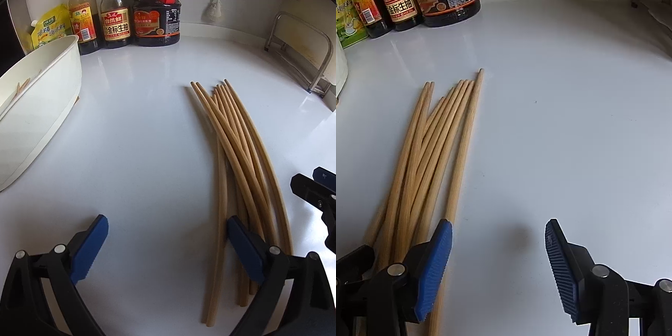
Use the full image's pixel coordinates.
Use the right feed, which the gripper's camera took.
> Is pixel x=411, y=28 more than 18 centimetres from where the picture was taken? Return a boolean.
True
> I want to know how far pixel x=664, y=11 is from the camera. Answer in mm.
Approx. 251 millimetres.
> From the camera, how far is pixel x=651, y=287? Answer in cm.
Approx. 7.0 centimetres.
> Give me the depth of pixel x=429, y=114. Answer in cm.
Approx. 20.3 centimetres.
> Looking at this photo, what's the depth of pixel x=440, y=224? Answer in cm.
Approx. 11.5 centimetres.
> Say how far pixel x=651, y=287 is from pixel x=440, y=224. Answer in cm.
Approx. 10.5 centimetres.
